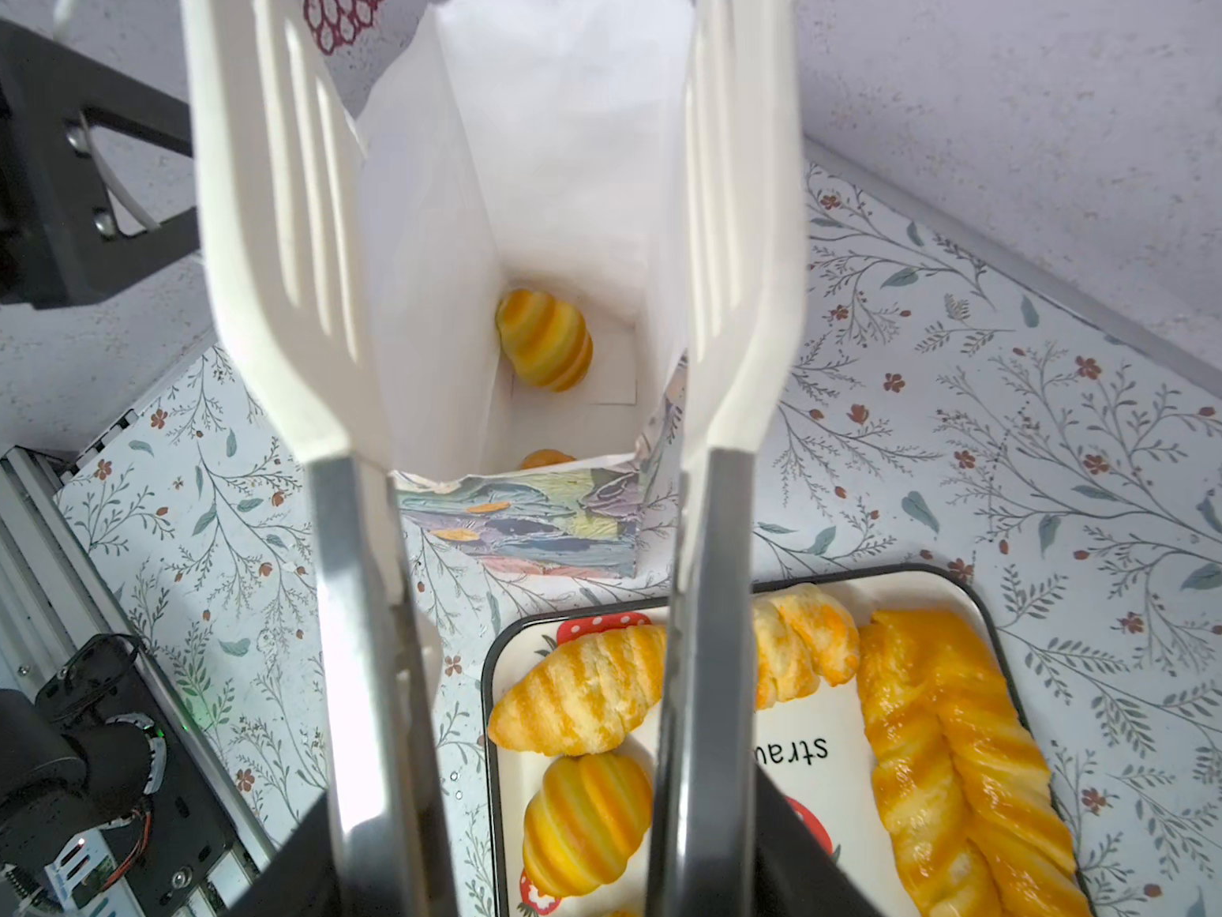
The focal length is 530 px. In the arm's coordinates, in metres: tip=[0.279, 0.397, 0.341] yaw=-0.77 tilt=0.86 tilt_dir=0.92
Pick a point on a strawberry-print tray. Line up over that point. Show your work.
Strawberry-print tray: at (813, 753)
Where the gripper would land: (607, 691)
Error right in the picture ~ 0.134 m
Error up in the picture ~ -0.038 m
Picture right, in the arm's axes = (cos(yaw), sin(yaw)) = (cos(-0.77), sin(-0.77)) = (0.718, -0.696)
Picture up, in the arm's axes = (-sin(yaw), cos(yaw)) = (0.696, 0.718)
Move = error right * picture right + error up * picture up = 0.134 * (0.718, -0.696) + (-0.038) * (0.696, 0.718) = (0.070, -0.121) m
Goal = tip + move = (0.279, 0.397) + (0.070, -0.121) = (0.349, 0.276) m
Distance to move = sqrt(0.070**2 + (-0.121)**2) = 0.140 m
Lined up already (within 0.02 m)? 0.140 >= 0.02, so no
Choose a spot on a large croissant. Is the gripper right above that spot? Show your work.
Large croissant: at (582, 700)
Where the gripper would land: (607, 691)
Error right in the picture ~ -0.017 m
Error up in the picture ~ -0.004 m
Picture right, in the arm's axes = (cos(yaw), sin(yaw)) = (cos(-0.77), sin(-0.77)) = (0.718, -0.696)
Picture up, in the arm's axes = (-sin(yaw), cos(yaw)) = (0.696, 0.718)
Move = error right * picture right + error up * picture up = -0.017 * (0.718, -0.696) + (-0.004) * (0.696, 0.718) = (-0.015, 0.009) m
Goal = tip + move = (0.279, 0.397) + (-0.015, 0.009) = (0.264, 0.406) m
Distance to move = sqrt((-0.015)**2 + 0.009**2) = 0.017 m
Lined up (within 0.02 m)? 0.017 < 0.02, so yes
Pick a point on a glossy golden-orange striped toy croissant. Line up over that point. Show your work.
Glossy golden-orange striped toy croissant: at (981, 838)
Where the gripper would land: (607, 691)
Error right in the picture ~ 0.215 m
Error up in the picture ~ -0.077 m
Picture right, in the arm's axes = (cos(yaw), sin(yaw)) = (cos(-0.77), sin(-0.77)) = (0.718, -0.696)
Picture up, in the arm's axes = (-sin(yaw), cos(yaw)) = (0.696, 0.718)
Move = error right * picture right + error up * picture up = 0.215 * (0.718, -0.696) + (-0.077) * (0.696, 0.718) = (0.101, -0.205) m
Goal = tip + move = (0.279, 0.397) + (0.101, -0.205) = (0.380, 0.192) m
Distance to move = sqrt(0.101**2 + (-0.205)**2) = 0.229 m
Lined up already (within 0.02 m)? 0.229 >= 0.02, so no
